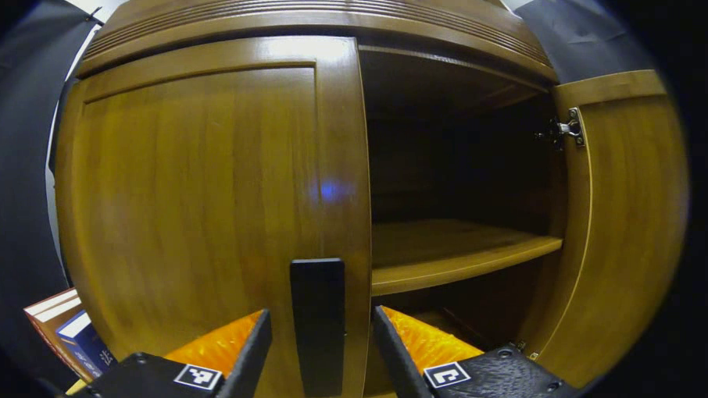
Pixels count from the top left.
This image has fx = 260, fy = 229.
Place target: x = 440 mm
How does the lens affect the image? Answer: The wide-angle lens makes straight edges look curved, and the corners are dark.
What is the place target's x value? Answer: The place target's x value is 440 mm.
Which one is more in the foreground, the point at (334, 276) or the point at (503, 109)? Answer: point at (334, 276)
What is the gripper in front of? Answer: It is in front of a brown wooden cabinet with shelf space inside.
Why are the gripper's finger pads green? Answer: The finger pads are not green; they are orange.
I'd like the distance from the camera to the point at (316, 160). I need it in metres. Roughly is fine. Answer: 0.15
